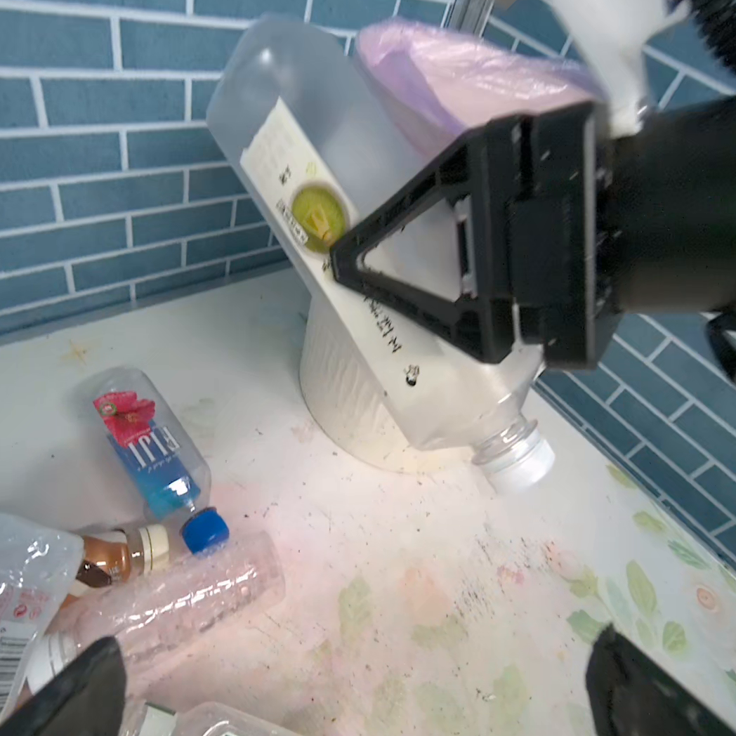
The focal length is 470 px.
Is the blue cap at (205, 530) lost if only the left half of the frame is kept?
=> No
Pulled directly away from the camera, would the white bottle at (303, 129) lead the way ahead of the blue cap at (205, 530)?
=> No
